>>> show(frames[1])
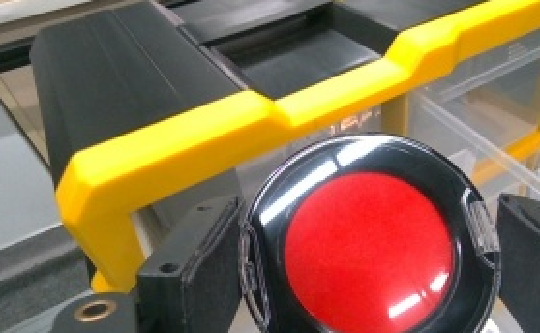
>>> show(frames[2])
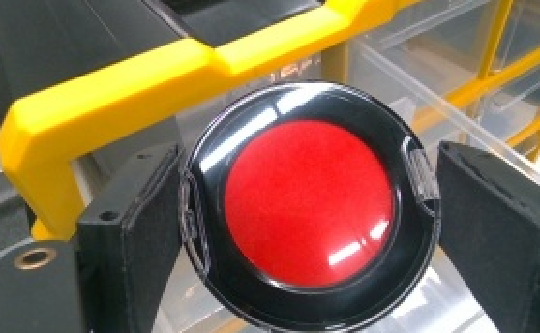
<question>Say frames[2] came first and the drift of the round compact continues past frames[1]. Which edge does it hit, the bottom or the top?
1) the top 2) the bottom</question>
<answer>2) the bottom</answer>
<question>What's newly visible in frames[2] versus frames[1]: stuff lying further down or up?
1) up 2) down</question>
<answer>2) down</answer>
